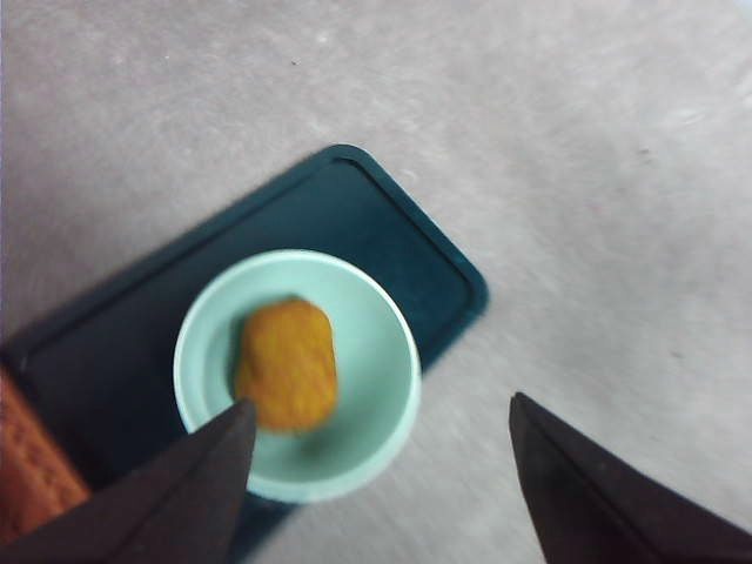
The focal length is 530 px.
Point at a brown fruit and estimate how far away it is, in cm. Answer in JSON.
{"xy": [286, 373], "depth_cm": 27.9}
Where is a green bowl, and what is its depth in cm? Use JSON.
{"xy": [317, 464], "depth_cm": 27.3}
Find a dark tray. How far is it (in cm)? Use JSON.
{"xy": [92, 367], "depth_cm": 28.5}
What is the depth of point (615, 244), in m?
0.45
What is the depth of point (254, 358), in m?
0.29
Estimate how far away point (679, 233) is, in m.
0.47
